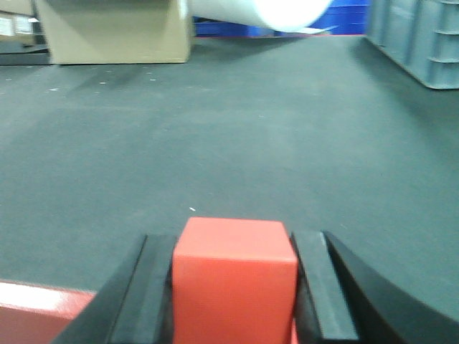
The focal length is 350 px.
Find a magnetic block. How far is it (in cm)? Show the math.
Location: (234, 266)
Endpoints: (173, 280), (295, 280)
Size in pixels = 295 − 173 = 122 px
Actual size ≈ 3.1 cm
Depth = focal length × actual size ÷ size in pixels = 350 × 3.1 ÷ 122 = 8.9 cm
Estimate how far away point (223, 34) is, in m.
1.481
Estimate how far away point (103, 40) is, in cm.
114.0
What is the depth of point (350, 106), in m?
0.811
